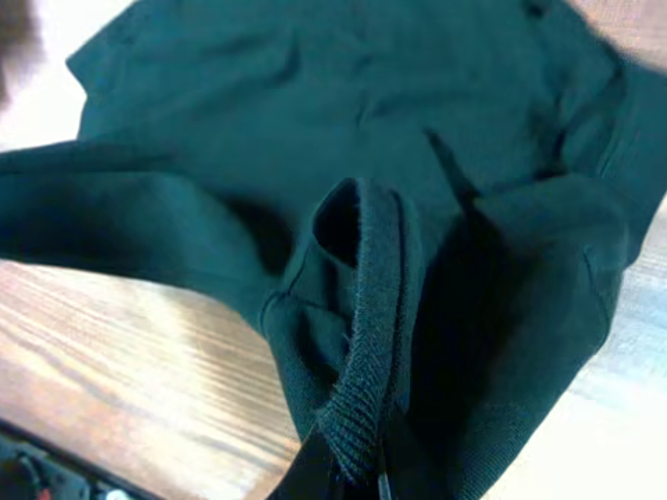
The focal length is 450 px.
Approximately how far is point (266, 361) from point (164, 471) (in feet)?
0.64

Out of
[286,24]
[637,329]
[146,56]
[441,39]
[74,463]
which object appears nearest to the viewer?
[637,329]

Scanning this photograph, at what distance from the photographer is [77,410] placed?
1.840ft

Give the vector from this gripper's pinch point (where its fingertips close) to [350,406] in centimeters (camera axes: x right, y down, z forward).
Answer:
(-0.4, -0.6, -1.1)

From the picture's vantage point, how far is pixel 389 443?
68 millimetres

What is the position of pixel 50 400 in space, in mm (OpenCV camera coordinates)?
(-345, 185, 578)

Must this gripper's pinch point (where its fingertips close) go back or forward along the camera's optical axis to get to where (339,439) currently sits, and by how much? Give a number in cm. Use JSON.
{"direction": "back", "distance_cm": 2.3}

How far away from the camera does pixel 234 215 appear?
16.06 inches

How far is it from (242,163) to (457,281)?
8.79 inches

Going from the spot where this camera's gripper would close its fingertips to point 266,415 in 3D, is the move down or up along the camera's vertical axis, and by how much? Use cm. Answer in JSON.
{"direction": "down", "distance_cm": 12.9}

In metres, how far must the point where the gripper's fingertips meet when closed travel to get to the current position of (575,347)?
0.24

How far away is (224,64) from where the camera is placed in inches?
16.71

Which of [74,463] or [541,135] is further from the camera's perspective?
[74,463]

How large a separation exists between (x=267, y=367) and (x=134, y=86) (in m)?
0.31

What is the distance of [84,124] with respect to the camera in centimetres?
49.4

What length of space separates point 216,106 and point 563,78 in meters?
0.30

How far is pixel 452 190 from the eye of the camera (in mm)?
339

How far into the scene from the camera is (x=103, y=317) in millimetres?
529

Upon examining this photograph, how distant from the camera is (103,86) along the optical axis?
19.16 inches

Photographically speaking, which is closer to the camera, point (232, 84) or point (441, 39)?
point (441, 39)

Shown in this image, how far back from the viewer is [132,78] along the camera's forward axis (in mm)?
465

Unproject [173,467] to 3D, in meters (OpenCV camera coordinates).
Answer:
(-0.174, 0.238, 0.505)

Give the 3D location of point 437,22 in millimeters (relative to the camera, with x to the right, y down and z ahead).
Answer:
(81, -177, 343)

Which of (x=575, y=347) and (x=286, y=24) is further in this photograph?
(x=286, y=24)

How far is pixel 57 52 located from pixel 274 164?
31.3 centimetres

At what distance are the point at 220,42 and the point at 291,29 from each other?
0.236 feet

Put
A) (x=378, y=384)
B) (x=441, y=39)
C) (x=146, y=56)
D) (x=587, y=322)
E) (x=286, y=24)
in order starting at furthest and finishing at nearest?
(x=146, y=56), (x=286, y=24), (x=441, y=39), (x=587, y=322), (x=378, y=384)
